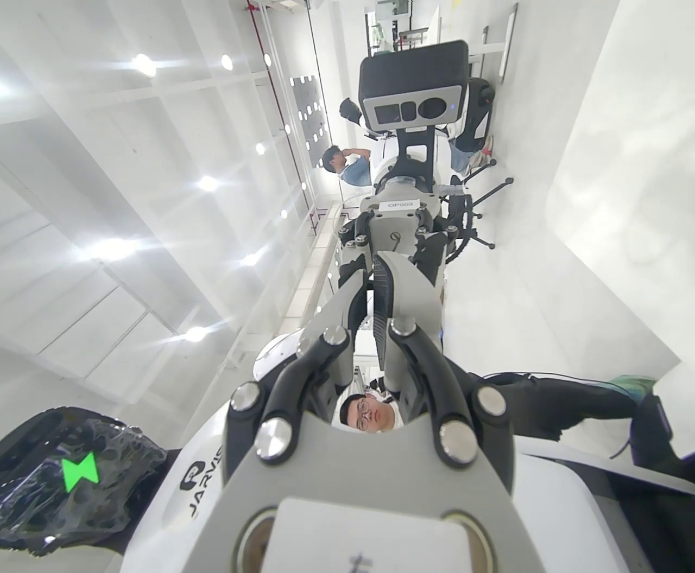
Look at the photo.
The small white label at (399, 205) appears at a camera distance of 21.2 centimetres.
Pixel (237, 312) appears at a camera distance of 452.6 centimetres.
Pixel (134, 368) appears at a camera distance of 337.0 centimetres.
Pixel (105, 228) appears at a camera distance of 312.3 centimetres.
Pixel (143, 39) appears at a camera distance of 325.5 centimetres.
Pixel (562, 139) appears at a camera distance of 138.9 centimetres.
